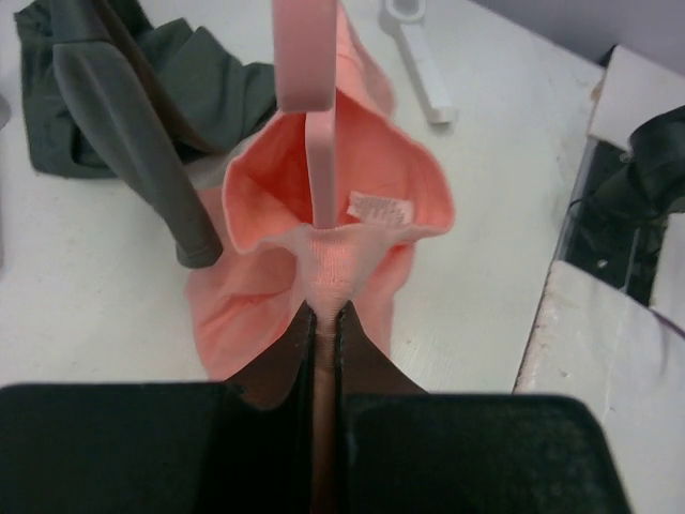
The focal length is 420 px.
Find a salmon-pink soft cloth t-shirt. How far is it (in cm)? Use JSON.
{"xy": [326, 261], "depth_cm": 13.3}
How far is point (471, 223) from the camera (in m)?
0.475
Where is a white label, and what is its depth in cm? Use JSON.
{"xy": [383, 211], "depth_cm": 22.9}
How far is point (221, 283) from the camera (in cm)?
37.5
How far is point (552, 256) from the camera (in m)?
0.479
